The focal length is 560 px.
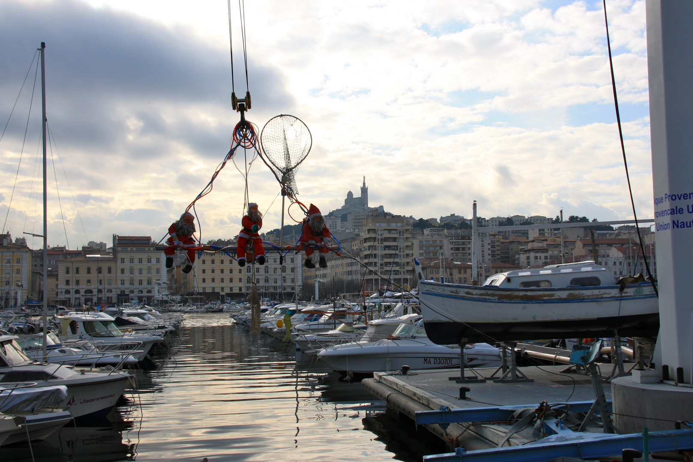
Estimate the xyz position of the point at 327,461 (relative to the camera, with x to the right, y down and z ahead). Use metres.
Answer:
(-0.35, 4.23, 10.28)

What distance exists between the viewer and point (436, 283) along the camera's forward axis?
13000mm

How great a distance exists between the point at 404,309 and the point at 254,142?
80.5 feet

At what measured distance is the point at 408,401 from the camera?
39.8ft

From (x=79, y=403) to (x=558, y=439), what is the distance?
445 inches

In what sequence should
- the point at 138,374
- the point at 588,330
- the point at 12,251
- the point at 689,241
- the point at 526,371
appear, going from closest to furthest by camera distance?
1. the point at 689,241
2. the point at 588,330
3. the point at 526,371
4. the point at 138,374
5. the point at 12,251

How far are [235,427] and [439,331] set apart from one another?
5191 millimetres

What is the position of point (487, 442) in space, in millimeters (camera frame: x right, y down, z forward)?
(2176, 3272, 8641)

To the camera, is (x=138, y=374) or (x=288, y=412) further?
(x=138, y=374)

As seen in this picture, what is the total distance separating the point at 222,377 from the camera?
20.8 meters

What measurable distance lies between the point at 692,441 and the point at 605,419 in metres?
1.08

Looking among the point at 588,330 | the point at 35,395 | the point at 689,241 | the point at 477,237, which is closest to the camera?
the point at 689,241

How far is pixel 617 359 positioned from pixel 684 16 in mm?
7426

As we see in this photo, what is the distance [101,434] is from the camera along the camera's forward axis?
42.4ft

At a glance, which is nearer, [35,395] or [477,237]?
[35,395]

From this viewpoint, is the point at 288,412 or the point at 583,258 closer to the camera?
the point at 288,412

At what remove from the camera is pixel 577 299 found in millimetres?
12578

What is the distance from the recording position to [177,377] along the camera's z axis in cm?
2111

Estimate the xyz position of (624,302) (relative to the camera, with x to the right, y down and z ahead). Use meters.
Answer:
(6.28, 1.61, 12.64)

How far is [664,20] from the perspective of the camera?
7383 mm

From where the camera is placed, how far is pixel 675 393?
22.0ft

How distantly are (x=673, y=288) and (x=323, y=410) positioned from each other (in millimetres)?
10054

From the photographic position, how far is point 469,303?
12812mm
